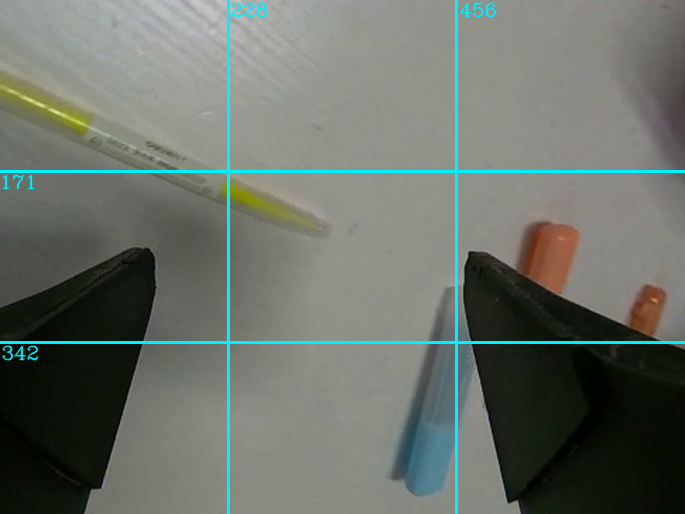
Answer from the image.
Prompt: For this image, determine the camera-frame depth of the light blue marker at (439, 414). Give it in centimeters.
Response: 28.5 centimetres.

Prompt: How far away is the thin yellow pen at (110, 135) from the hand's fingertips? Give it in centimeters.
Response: 8.0 centimetres.

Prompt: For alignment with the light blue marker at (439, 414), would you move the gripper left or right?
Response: Right.

